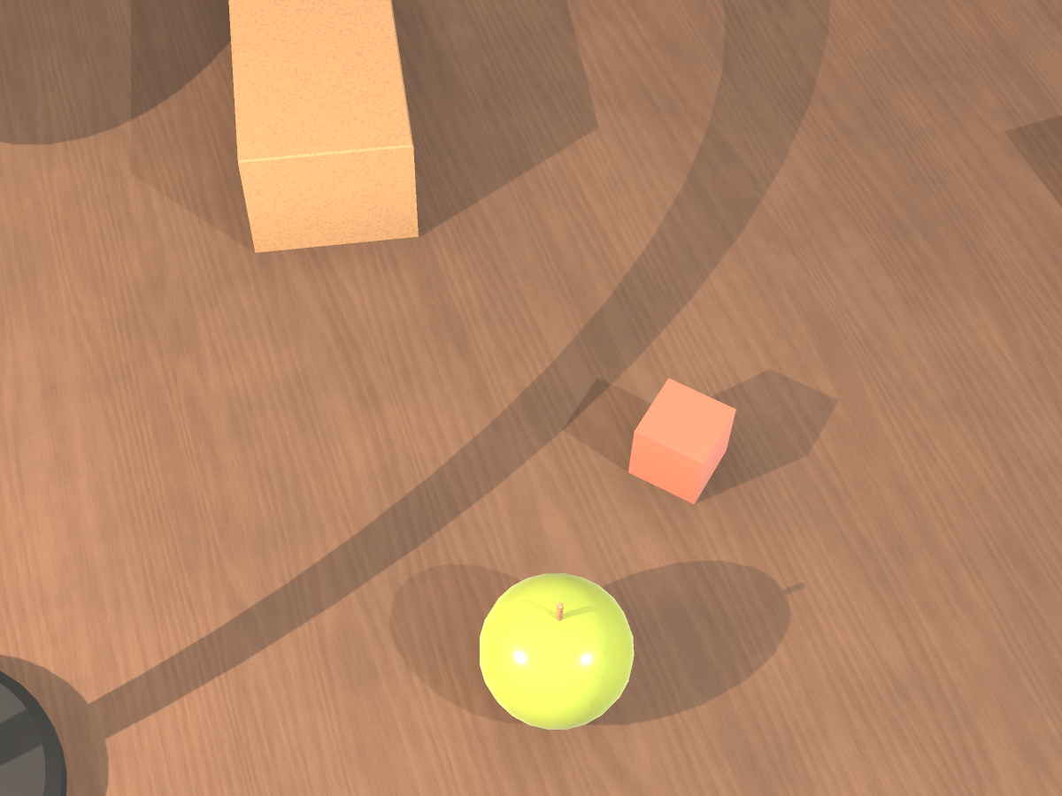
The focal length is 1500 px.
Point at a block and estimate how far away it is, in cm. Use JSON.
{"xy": [681, 440], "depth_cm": 63.4}
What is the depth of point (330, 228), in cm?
72.4
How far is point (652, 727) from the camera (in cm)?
59.4
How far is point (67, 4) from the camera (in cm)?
83.1
